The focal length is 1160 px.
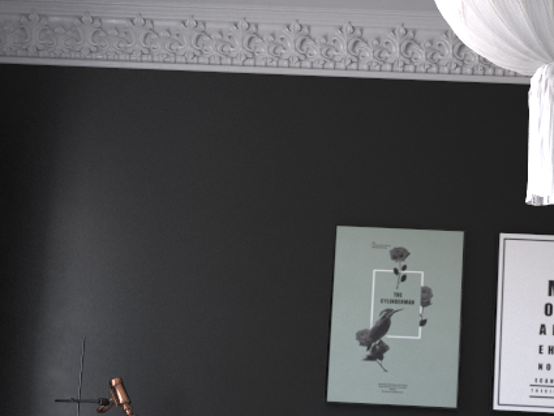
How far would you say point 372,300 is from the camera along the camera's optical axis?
22.3ft

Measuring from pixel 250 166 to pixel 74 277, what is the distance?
4.11ft

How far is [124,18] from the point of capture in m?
7.36

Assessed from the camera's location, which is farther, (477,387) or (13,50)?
(13,50)

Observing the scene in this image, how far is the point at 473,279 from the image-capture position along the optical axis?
22.3ft

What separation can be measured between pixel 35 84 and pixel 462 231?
2.78 m

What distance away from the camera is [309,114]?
7159mm

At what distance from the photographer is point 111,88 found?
7334mm

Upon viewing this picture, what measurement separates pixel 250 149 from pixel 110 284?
3.87 feet

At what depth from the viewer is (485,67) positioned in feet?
23.2

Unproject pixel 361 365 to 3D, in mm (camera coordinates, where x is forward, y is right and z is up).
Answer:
(6704, 494, -921)

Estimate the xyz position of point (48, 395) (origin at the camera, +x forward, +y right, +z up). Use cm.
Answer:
(691, -135, -112)

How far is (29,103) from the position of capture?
24.2 feet

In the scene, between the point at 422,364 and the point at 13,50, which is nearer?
the point at 422,364

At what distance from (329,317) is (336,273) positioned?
0.27m

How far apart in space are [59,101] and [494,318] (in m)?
2.98

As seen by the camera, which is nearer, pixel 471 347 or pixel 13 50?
pixel 471 347

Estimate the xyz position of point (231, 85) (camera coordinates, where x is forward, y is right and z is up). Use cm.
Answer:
(725, -27, 74)

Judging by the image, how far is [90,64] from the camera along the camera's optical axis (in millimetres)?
7355

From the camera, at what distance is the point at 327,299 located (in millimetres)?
6870

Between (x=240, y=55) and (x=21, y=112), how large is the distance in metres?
1.39
